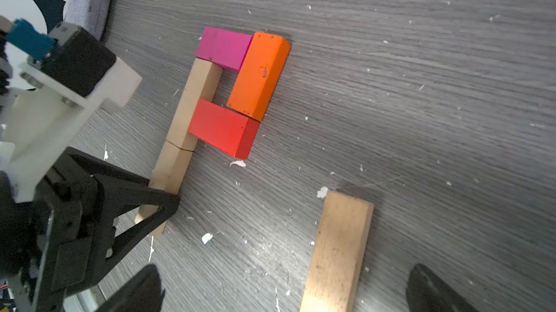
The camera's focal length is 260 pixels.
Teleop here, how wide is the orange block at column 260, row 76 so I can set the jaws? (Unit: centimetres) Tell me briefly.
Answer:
I'd estimate 3.2 cm.
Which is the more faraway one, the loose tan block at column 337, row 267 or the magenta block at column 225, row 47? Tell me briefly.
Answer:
The farther one is the magenta block.
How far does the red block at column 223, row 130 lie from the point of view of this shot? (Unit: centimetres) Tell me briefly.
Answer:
Approximately 20.2 cm.
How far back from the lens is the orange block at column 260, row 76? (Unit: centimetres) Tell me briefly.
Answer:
That's 19.4 cm.
